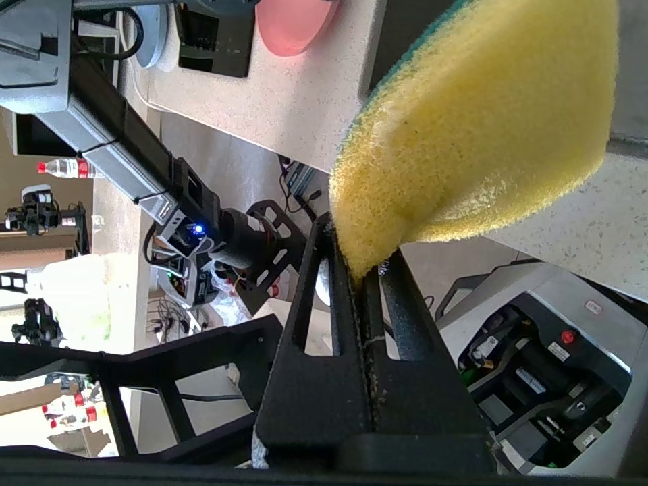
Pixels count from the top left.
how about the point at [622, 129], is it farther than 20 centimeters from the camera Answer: yes
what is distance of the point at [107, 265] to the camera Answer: 161.1 centimeters
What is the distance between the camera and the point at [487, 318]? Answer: 111.7 centimeters
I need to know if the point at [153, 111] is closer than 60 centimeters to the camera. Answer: no
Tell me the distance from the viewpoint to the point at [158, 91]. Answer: 111.3 centimeters
